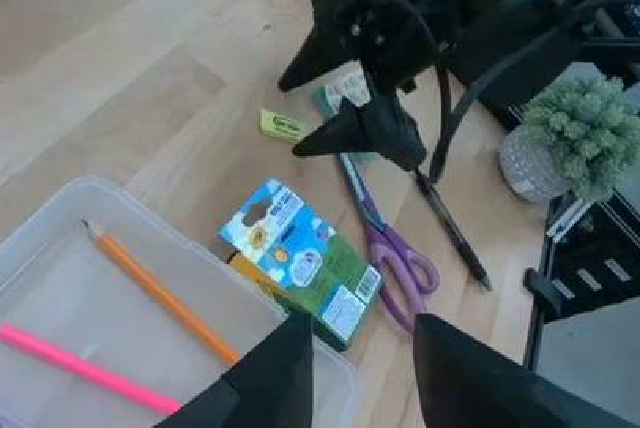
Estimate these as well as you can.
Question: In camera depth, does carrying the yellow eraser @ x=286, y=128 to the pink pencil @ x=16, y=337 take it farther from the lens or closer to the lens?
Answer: closer

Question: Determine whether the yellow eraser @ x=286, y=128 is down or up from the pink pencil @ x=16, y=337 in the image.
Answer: up

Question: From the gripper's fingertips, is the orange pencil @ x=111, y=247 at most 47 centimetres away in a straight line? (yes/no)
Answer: Yes.

